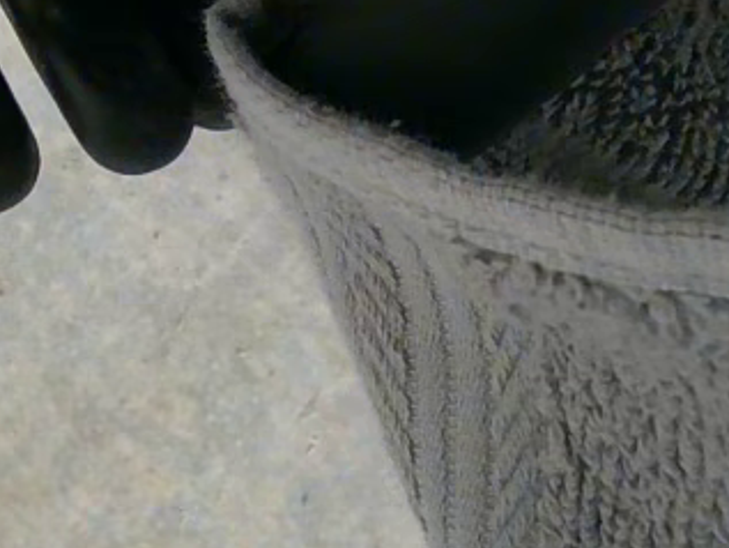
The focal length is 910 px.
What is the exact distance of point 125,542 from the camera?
2.196 ft

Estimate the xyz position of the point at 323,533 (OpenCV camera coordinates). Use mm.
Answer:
(-34, 195, 709)

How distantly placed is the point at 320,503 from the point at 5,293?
0.286 meters

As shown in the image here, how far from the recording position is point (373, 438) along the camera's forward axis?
0.721 metres

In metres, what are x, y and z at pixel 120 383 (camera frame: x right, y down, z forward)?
(-0.183, 0.082, 0.670)

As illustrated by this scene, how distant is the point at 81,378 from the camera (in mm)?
662

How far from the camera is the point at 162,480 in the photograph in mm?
677

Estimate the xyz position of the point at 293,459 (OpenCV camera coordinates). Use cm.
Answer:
(-5.6, 14.0, 70.4)

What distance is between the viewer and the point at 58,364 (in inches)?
25.90

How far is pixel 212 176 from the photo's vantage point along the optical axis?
69.1 cm

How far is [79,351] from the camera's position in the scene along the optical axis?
0.662m

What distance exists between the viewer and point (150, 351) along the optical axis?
676mm

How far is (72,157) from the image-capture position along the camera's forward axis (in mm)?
662
